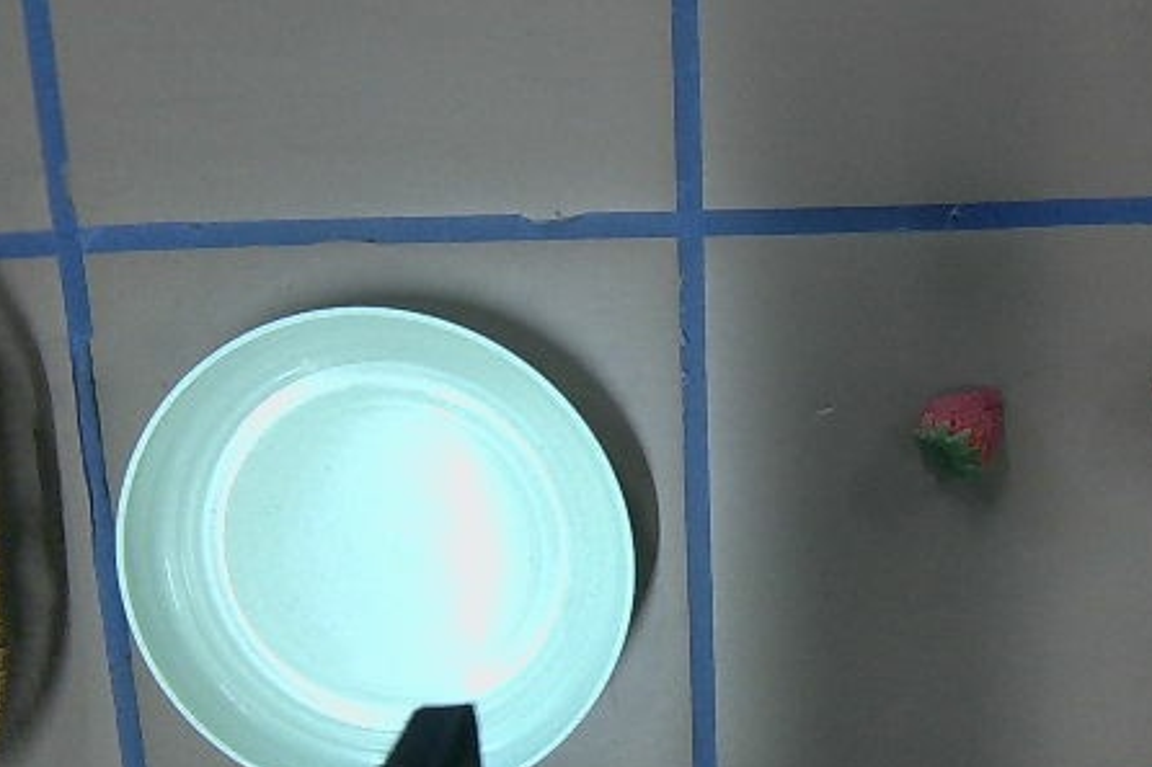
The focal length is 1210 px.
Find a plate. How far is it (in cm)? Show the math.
Position in the image: (375, 525)
Opposite edges: (119, 581), (627, 522)
Span in pixels = sqrt((627 - 119)**2 + (581 - 522)**2) = 511 px
Physical span ~ 19.5 cm
Distance from the camera = focal length * physical span / span in pixels = 1210 * 19.5 / 511 = 46.2 cm
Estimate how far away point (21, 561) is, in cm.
48.3
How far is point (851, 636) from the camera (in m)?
0.487
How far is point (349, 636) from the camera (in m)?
0.483
